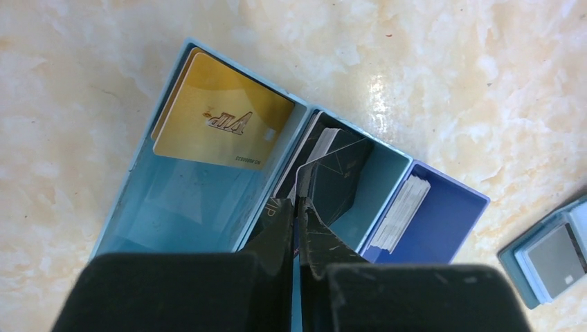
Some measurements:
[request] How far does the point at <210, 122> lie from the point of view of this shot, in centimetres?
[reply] 15.9 centimetres
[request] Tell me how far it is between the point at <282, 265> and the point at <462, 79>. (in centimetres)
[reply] 25.7 centimetres
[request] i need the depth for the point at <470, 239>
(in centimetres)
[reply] 31.0 centimetres
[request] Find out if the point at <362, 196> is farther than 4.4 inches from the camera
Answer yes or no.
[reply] yes
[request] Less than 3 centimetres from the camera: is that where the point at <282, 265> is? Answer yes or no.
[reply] no
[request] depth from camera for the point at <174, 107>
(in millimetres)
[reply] 140 millimetres
